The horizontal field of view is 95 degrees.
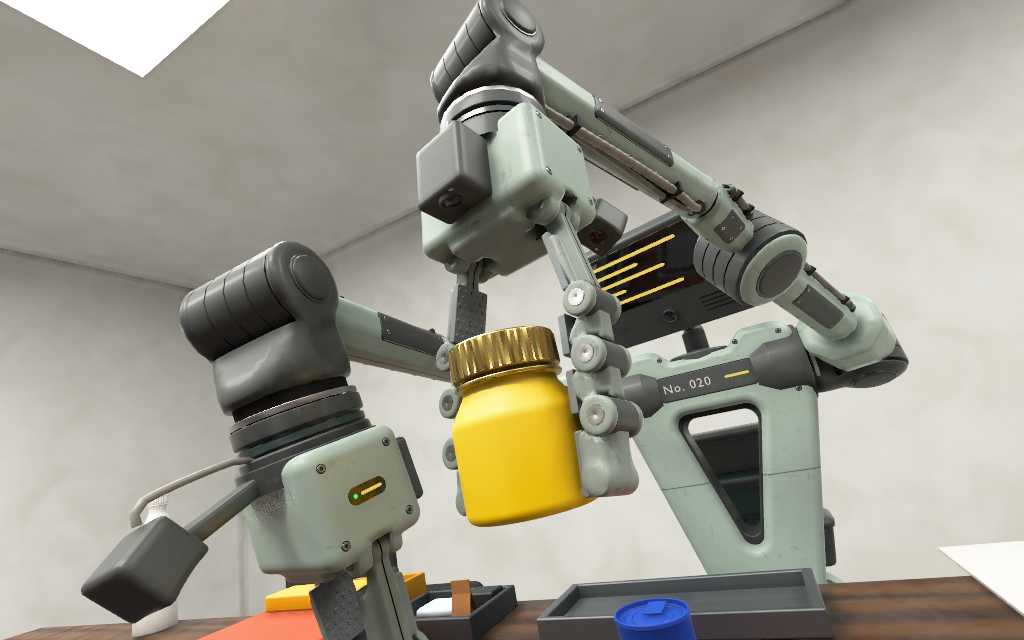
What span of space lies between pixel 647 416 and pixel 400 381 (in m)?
3.091

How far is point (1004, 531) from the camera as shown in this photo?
2013mm

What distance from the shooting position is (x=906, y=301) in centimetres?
229.5

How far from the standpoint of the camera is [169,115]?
8.211 feet

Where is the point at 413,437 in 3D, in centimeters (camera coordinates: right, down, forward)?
(-73.6, 87.8, 350.2)

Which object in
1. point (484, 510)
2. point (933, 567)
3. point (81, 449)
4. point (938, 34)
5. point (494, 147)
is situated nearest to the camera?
point (484, 510)

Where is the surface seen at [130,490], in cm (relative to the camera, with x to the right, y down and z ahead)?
(-289.2, 129.3, 355.3)

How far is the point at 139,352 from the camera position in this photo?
3.878 metres

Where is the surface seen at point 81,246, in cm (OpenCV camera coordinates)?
(-318.4, -54.4, 346.7)

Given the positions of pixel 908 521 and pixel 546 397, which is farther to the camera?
pixel 908 521

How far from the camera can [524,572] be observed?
2.946 metres

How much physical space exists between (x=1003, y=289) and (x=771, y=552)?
243.5cm

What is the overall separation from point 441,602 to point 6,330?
425.8cm

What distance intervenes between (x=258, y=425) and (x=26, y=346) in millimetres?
4481

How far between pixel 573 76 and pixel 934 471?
272.9 centimetres

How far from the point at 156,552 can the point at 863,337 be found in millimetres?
728

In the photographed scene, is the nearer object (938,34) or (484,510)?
(484,510)

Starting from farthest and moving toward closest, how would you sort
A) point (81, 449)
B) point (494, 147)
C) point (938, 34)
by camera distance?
point (81, 449) > point (938, 34) > point (494, 147)

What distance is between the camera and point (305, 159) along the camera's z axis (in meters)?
3.029

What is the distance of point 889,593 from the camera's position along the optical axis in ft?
1.406

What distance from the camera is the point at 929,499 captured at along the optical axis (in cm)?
213.9

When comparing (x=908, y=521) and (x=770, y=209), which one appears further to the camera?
(x=770, y=209)

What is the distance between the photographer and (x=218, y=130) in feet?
8.740
